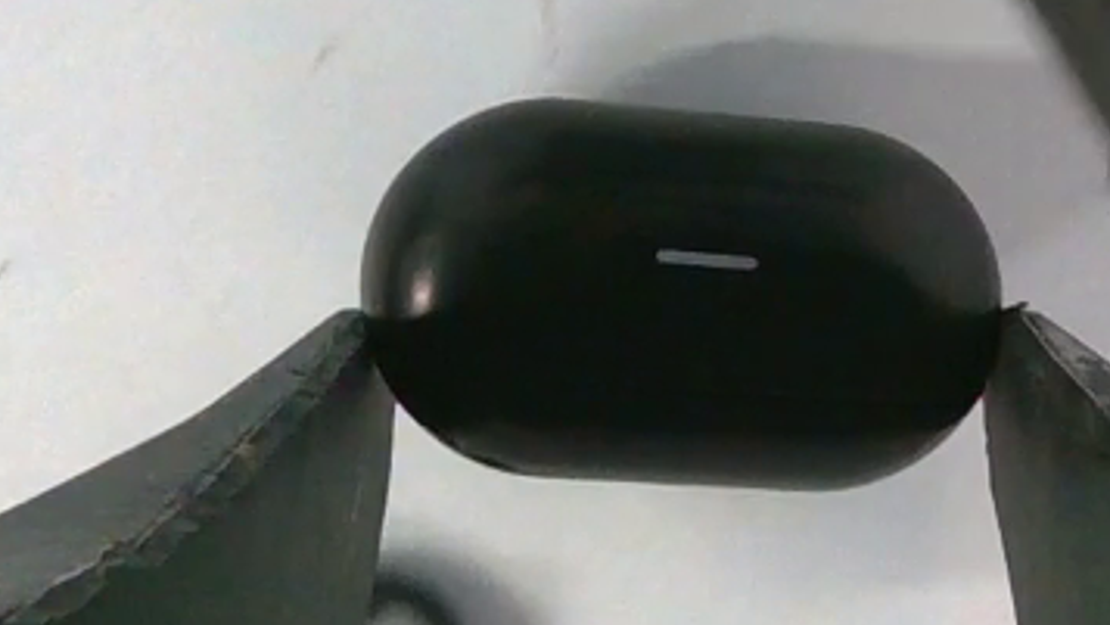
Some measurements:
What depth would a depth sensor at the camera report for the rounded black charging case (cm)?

13.0 cm

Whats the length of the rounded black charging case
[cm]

6.4 cm

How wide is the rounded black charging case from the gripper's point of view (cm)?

3.8 cm

